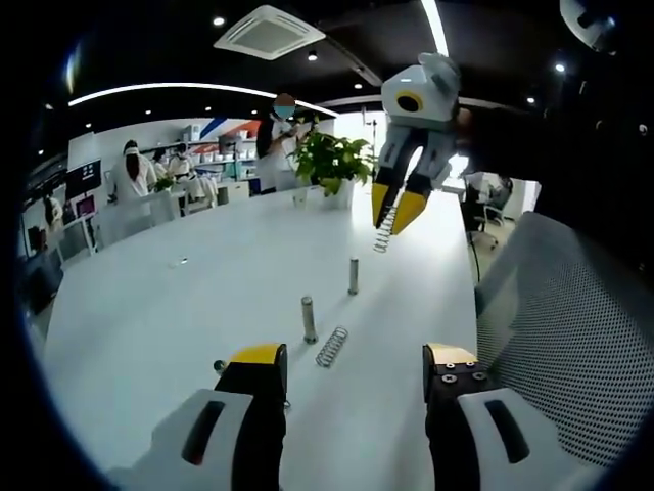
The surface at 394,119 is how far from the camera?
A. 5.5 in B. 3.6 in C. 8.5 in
C.
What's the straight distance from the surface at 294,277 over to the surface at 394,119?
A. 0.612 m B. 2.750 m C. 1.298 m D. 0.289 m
D.
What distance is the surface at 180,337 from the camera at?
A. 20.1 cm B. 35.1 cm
A.
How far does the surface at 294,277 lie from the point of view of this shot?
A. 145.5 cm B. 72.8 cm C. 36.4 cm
C.
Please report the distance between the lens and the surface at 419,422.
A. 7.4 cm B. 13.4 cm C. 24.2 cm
B.
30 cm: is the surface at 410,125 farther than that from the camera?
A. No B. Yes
A.
